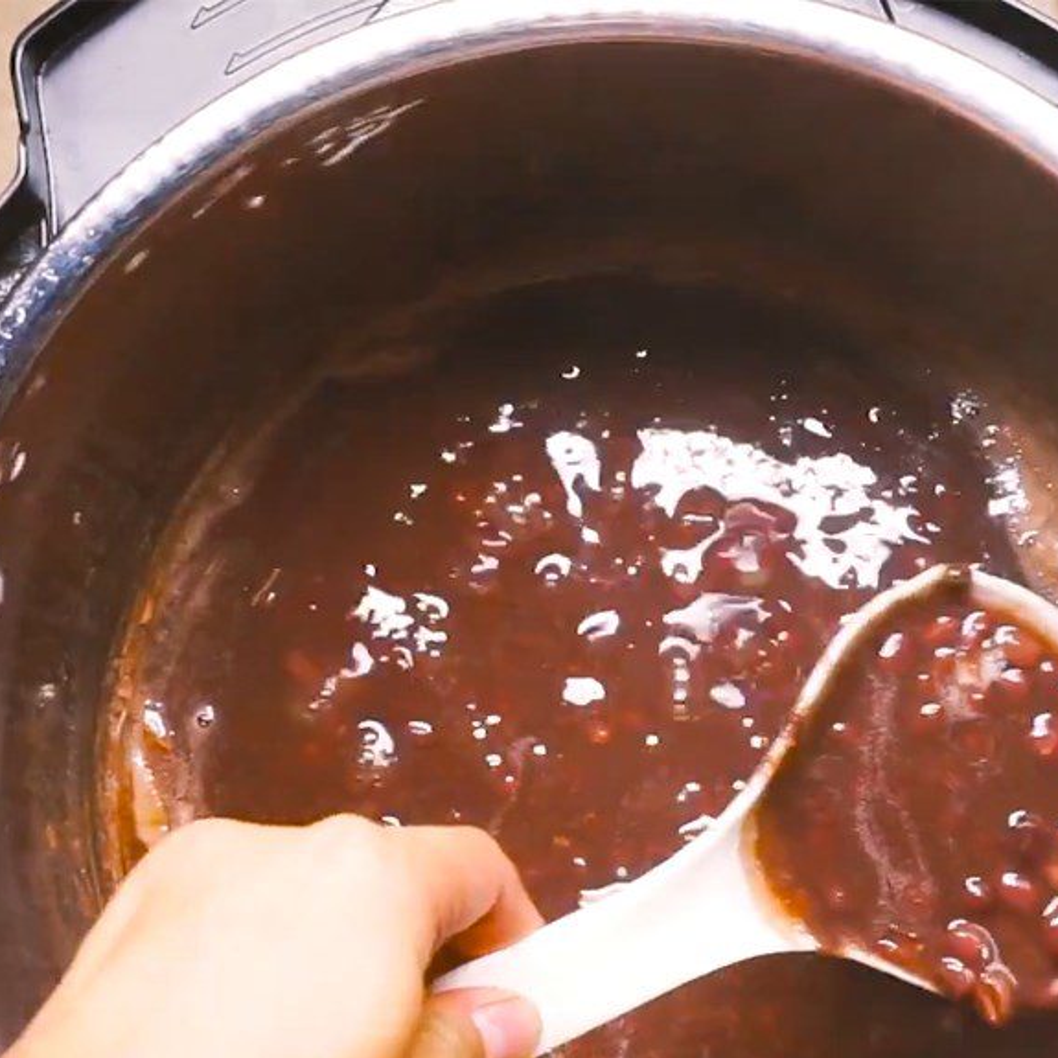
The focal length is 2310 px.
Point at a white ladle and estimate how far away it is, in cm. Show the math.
Pixel: (727, 869)
Edges: (540, 1012), (1053, 609)
Span in the image = √((1053 - 540)² + (1012 - 609)²) = 652 px
Physical span ≈ 10.5 cm
Depth = focal length × physical span / span in the image = 2310 × 10.5 / 652 = 37.2 cm
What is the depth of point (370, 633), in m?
0.42
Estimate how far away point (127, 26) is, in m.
0.37
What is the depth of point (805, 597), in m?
0.41
